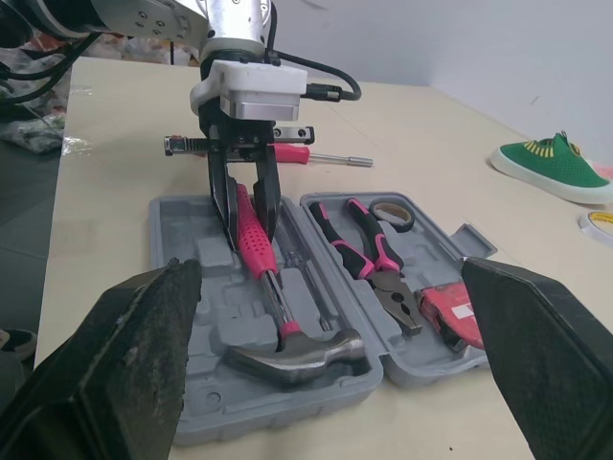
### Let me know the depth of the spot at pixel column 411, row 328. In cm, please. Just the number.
24.3

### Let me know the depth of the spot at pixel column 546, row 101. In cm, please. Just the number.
69.6

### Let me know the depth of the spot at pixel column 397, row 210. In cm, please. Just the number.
37.2

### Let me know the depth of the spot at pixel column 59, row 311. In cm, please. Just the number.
22.2

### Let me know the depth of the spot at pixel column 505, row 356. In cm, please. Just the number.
8.0

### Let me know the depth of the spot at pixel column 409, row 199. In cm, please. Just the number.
37.6

